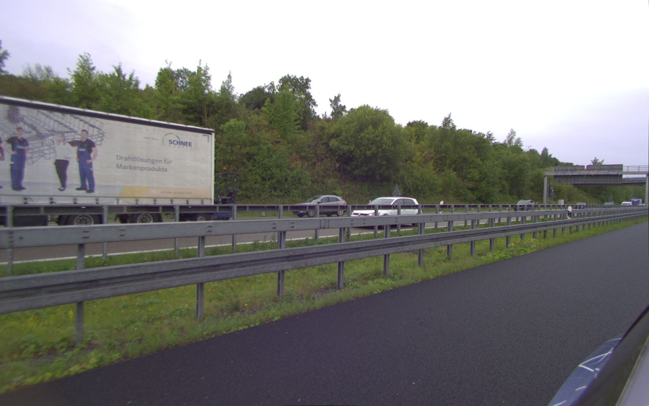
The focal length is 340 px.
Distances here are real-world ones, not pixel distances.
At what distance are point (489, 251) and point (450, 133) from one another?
57929 mm

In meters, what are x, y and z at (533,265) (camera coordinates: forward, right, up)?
(7.90, 5.03, -1.49)

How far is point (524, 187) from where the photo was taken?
7019 centimetres

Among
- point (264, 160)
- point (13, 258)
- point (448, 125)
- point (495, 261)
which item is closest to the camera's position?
point (13, 258)

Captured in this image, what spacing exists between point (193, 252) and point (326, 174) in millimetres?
31372

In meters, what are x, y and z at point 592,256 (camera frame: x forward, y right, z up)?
(9.10, 7.39, -1.50)

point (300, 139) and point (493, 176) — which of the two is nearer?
point (300, 139)

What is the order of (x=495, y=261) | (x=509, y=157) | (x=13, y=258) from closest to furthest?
(x=13, y=258), (x=495, y=261), (x=509, y=157)

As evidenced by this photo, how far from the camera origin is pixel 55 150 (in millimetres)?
10455

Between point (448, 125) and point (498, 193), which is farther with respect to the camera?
point (448, 125)

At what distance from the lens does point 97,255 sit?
6947mm

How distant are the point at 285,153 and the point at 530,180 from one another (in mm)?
57687

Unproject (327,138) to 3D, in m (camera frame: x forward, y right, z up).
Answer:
(47.13, 1.04, 8.25)

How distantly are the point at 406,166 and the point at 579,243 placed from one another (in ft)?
111

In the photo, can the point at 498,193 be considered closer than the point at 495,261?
No

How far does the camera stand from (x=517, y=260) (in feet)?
27.5

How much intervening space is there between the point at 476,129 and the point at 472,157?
540 cm

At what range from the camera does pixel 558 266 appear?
7.73 m

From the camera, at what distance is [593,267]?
24.7 feet

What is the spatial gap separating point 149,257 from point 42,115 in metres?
7.02

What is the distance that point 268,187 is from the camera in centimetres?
3210

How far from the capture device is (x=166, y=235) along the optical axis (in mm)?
4033

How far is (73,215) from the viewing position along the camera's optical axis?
633cm
